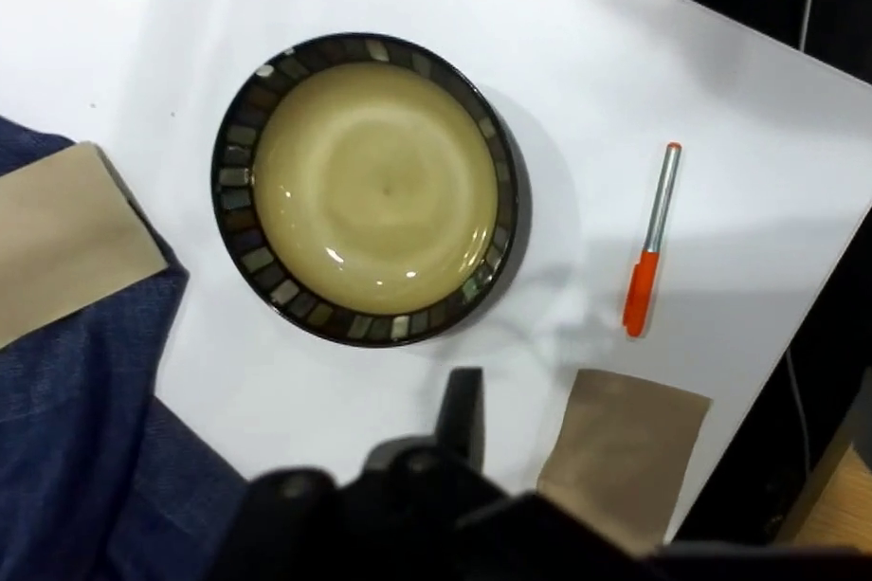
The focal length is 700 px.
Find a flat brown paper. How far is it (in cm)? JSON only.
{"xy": [631, 436], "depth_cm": 54.6}
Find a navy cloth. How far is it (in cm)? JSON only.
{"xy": [30, 475], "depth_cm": 49.8}
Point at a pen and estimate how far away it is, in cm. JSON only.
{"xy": [654, 244], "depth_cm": 49.5}
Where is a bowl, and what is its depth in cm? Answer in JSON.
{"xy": [376, 189], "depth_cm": 48.6}
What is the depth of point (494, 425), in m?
0.549
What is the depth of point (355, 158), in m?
0.481
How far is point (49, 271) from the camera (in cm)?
47.9
